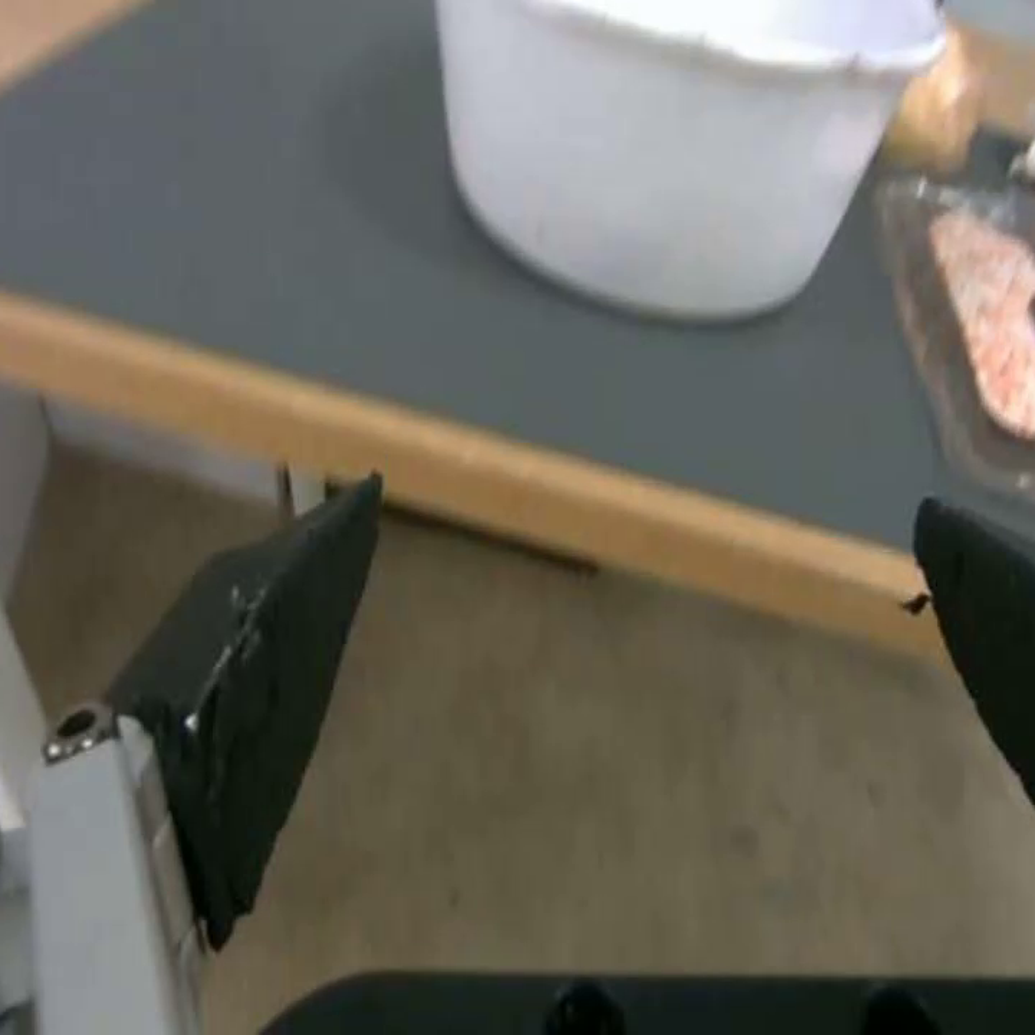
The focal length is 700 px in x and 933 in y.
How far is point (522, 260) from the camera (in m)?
0.294
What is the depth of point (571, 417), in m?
0.252
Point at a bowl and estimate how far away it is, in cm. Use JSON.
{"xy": [679, 158], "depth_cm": 24.6}
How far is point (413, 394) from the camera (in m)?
0.244
